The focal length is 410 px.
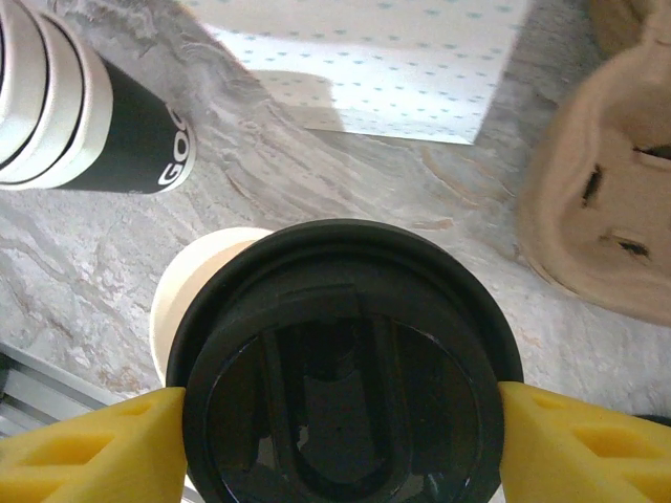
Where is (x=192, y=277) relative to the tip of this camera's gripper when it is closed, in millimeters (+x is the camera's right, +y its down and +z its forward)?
(-60, -25, 72)

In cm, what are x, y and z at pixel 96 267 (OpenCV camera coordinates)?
(-18.6, 1.2, 31.5)

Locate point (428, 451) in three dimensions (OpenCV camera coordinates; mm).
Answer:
(19, 43, 87)

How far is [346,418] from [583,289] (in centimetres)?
12.5

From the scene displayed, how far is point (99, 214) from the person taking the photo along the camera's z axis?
31.4 cm

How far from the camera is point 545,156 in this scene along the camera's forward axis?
17.4 centimetres

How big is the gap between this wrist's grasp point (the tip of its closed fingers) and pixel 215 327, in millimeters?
34

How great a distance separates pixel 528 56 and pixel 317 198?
15.6 centimetres

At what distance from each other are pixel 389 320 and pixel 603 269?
0.417ft

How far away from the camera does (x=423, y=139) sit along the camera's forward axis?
257mm

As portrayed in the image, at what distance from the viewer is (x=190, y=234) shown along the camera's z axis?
0.974ft

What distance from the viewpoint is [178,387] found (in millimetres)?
93

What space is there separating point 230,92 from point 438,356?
26.4 centimetres

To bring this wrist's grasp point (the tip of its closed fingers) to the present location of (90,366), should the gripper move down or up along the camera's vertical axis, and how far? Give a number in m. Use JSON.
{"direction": "down", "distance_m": 0.054}

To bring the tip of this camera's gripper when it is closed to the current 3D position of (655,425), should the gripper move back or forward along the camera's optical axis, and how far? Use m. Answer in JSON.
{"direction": "back", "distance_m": 0.024}

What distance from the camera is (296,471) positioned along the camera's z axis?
0.086 m

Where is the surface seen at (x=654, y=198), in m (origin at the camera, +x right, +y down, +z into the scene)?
(0.150, -0.025, 0.192)

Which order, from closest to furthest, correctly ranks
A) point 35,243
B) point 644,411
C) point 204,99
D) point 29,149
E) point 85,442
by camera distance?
point 85,442, point 29,149, point 644,411, point 204,99, point 35,243

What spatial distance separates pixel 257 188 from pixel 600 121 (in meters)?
0.202

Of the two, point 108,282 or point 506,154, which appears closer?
point 506,154

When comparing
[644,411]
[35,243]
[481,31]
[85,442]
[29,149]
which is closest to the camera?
[85,442]

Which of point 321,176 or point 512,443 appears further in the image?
point 321,176

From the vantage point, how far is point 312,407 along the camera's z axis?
0.085 metres

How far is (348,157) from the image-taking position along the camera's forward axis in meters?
0.270

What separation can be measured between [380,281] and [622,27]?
0.628 ft

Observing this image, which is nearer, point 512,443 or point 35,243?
point 512,443

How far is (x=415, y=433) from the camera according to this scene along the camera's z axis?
8.7 cm
